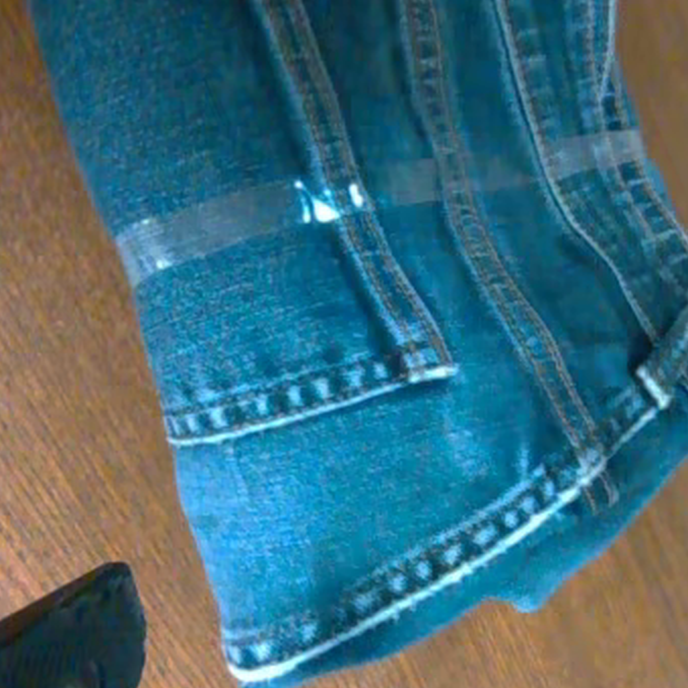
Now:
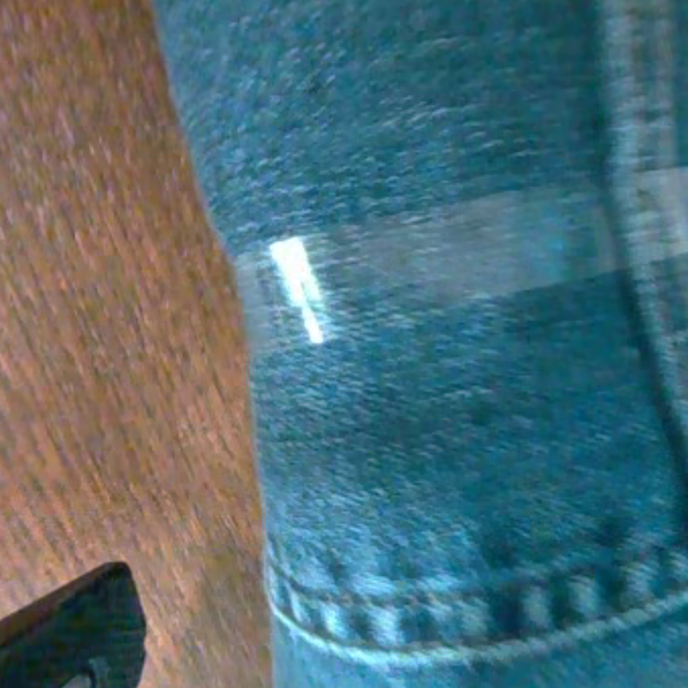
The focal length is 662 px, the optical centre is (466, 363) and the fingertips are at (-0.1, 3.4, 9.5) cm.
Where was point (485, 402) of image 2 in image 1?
[248, 290]
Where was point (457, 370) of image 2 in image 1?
[231, 276]
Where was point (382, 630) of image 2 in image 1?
[216, 420]
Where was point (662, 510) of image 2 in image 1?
[361, 340]
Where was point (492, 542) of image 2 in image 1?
[265, 363]
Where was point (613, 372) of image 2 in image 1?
[322, 271]
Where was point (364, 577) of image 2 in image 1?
[202, 393]
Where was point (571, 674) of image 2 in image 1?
[324, 434]
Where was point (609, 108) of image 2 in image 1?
[301, 139]
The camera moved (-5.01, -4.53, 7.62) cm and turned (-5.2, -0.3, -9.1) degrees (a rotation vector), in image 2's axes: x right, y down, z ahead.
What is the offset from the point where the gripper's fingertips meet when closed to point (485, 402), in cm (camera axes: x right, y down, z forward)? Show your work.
In image 1: (248, 290)
Lens distortion: small
With the camera's turn undone = (248, 290) rotated by (5.2, 0.3, 9.1) degrees = (268, 195)
Shift in x = 268 - 485 = -217 px
Pixels from centre = 268 - 466 = -198 px
Depth = (focal length · move right - pixels from centre · move ahead) / shift = (662 · (-5.01) - (-198) · 7.62) / (-217) = (-3316.62 - (-1508.76)) / (-217) = -1807.86 / (-217) = 8.3 cm
Right of the camera = (x - centre x) · depth / focal length = (485 - 466) · 8.3 / 662 = 0.2 cm
Down from the camera = (y - centre y) · depth / focal length = (402 - 363) · 8.3 / 662 = 0.5 cm
Offset = (right, down, depth) - fingertips = (0.2, 0.5, 8.3) - (-0.1, 3.4, 9.5) = (0.3, -2.9, -1.2) cm
Between the fingers? no
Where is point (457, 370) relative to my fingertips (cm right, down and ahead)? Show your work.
In image 1: (231, 276)
Lens distortion: small
With the camera's turn undone = (231, 276) rotated by (5.2, 0.3, 9.1) degrees = (252, 178)
Shift in x = 252 - 457 = -205 px
Pixels from centre = 252 - 466 = -214 px
Depth = (focal length · move right - pixels from centre · move ahead) / shift = (662 · (-5.01) - (-214) · 7.62) / (-205) = (-3316.62 - (-1630.68)) / (-205) = -1685.94 / (-205) = 8.2 cm
Right of the camera = (x - centre x) · depth / focal length = (457 - 466) · 8.2 / 662 = -0.1 cm
Down from the camera = (y - centre y) · depth / focal length = (370 - 363) · 8.2 / 662 = 0.1 cm
Offset = (right, down, depth) - fingertips = (-0.1, 0.1, 8.2) - (-0.1, 3.4, 9.5) = (0.0, -3.3, -1.3) cm
Between the fingers? no
